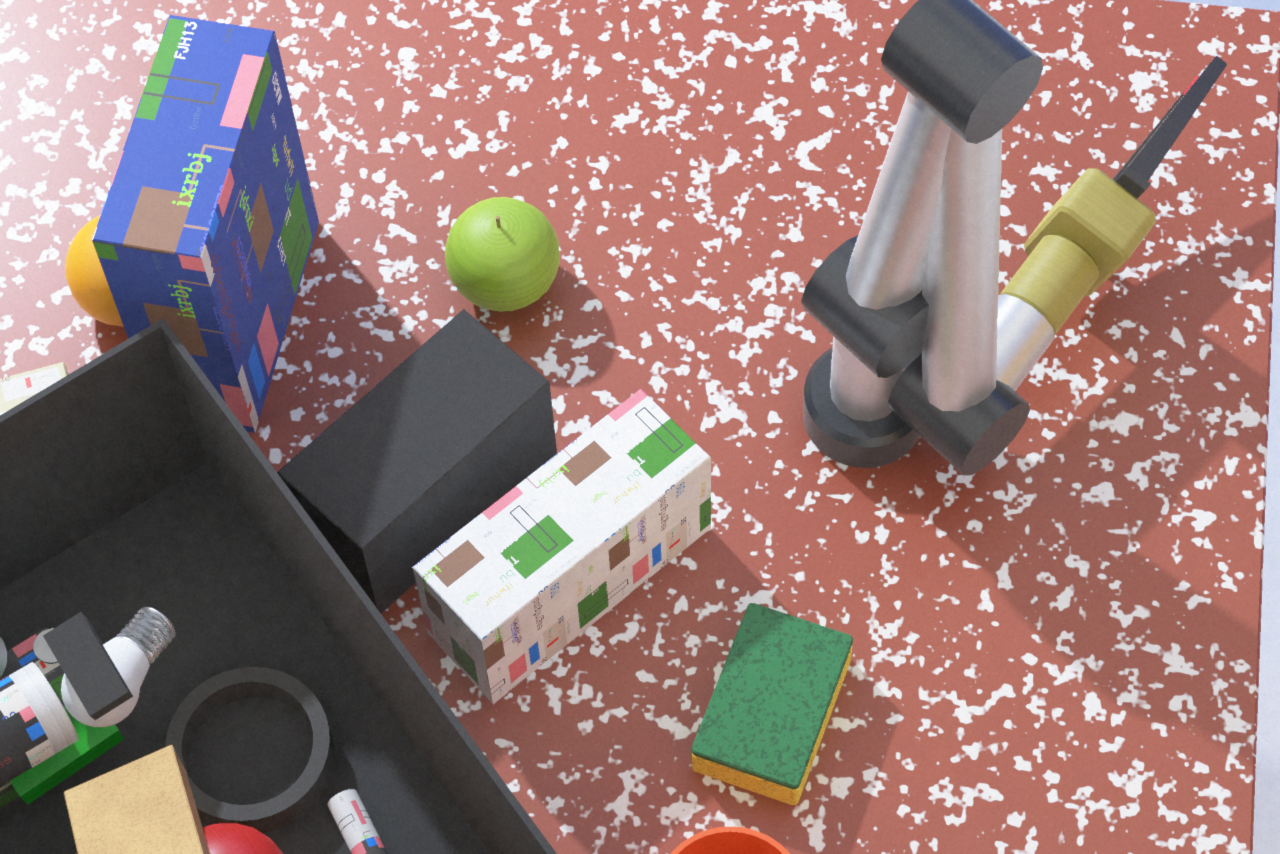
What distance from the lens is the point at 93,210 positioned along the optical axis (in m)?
1.827

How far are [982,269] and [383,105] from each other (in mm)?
484

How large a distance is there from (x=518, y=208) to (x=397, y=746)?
344 mm

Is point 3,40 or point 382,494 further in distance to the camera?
point 3,40

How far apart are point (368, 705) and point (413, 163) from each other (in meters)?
0.382

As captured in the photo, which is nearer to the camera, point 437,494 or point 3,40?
point 437,494

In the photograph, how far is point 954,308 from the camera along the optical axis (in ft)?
5.190

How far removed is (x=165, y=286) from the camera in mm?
1601

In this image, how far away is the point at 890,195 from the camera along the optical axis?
5.020 feet

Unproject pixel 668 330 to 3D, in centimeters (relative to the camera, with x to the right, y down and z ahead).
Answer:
(1.8, -6.1, 177.5)

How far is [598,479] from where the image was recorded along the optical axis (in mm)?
1620

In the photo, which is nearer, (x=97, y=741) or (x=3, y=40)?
(x=97, y=741)

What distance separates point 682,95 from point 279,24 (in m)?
0.278

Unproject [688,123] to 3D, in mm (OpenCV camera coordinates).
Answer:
(32, -199, 1848)

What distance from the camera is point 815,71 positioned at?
1.865m

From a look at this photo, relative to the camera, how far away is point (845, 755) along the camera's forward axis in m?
1.638

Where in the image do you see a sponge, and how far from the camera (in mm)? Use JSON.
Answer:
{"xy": [772, 703], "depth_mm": 1620}

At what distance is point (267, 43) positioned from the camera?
5.349 feet
